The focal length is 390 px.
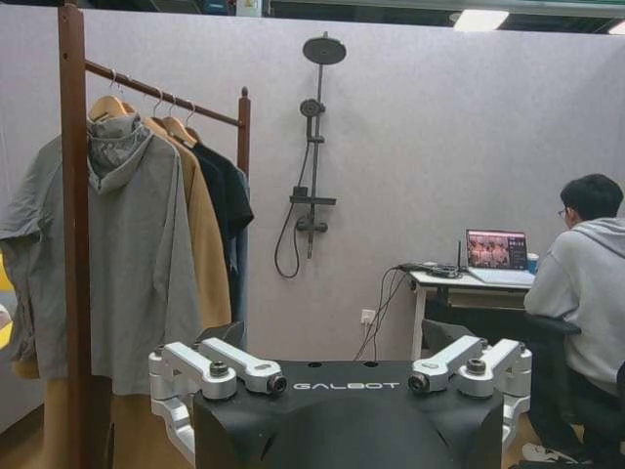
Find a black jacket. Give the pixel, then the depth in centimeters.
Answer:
[220,205], 108.1 centimeters

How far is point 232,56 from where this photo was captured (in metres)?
2.335

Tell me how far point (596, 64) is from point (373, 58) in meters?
1.330

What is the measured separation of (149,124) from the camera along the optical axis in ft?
3.146

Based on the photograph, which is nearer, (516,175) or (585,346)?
(585,346)

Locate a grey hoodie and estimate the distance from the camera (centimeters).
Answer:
(128, 254), 93.6 centimeters

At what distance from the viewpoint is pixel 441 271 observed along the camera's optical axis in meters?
2.089

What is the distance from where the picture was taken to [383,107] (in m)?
2.344

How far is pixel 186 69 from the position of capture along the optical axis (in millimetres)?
2350

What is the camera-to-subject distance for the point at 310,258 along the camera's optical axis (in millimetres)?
2443

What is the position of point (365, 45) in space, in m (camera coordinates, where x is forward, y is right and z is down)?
(2.310, 0.308, -1.178)

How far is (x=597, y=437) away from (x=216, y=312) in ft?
5.151

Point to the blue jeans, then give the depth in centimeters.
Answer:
(241, 265), 123.1 centimeters

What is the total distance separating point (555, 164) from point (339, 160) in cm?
132.7

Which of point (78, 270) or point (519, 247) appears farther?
point (519, 247)

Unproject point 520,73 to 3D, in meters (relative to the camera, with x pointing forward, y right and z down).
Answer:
(2.303, 1.238, -1.007)

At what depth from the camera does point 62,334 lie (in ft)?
3.167

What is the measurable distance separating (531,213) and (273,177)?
162.0 cm

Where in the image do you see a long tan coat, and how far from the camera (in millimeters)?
(203, 254), 979 millimeters

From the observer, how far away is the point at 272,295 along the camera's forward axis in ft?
8.125

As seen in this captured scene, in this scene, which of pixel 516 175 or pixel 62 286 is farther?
pixel 516 175
